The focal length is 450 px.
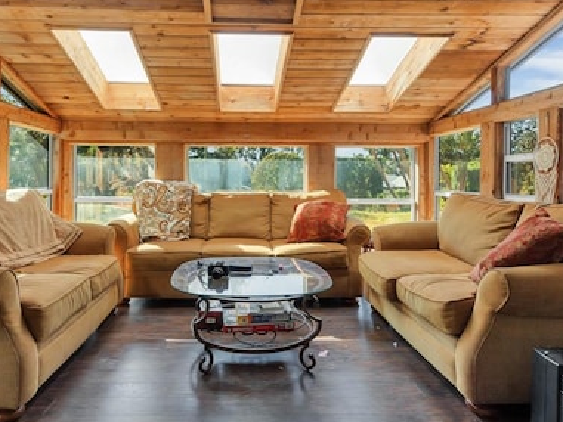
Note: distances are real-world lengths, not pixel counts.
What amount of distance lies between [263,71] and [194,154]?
133 cm

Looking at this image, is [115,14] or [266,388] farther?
[115,14]

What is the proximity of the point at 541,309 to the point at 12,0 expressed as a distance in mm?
3808

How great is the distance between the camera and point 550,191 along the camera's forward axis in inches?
139

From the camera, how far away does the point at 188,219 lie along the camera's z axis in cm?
421

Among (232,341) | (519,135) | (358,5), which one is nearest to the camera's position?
(232,341)

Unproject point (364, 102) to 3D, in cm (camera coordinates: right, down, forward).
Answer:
(90, -121, 497)

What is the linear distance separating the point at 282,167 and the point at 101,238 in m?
2.54

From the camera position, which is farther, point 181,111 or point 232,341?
point 181,111

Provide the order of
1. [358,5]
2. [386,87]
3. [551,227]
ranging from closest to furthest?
[551,227] → [358,5] → [386,87]

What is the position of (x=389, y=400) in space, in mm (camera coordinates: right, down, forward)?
(504, 896, 2247)

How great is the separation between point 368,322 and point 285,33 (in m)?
2.30

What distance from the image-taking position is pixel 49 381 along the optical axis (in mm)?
2296

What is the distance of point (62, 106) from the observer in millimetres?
4669

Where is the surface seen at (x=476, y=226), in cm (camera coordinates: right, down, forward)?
(130, 10, 314)

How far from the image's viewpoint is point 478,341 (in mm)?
2124

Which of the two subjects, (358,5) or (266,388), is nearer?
(266,388)

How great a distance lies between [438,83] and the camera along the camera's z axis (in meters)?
4.44

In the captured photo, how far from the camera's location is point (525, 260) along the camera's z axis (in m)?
2.23

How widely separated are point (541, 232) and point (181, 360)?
1984mm

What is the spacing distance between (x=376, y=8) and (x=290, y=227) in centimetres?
203

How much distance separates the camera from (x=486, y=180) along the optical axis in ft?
14.3

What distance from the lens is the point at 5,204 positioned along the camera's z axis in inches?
115
